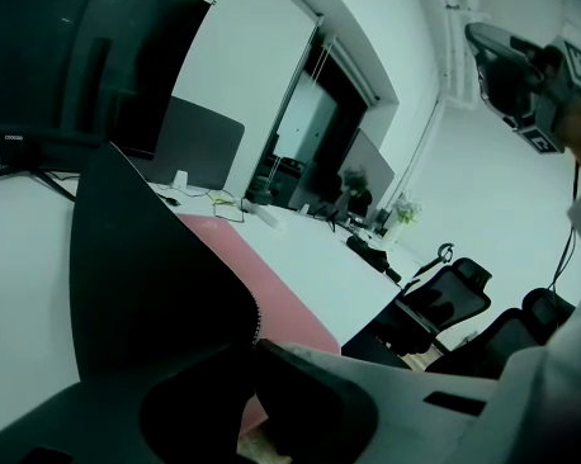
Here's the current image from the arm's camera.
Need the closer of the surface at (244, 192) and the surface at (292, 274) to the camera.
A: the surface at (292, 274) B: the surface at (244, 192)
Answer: A
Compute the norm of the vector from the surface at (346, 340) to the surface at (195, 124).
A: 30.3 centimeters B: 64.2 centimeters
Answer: B
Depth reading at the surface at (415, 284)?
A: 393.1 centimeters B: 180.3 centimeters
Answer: B
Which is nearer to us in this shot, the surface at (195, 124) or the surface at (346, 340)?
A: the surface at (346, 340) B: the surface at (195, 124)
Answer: A
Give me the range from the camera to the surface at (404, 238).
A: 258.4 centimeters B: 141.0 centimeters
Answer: A
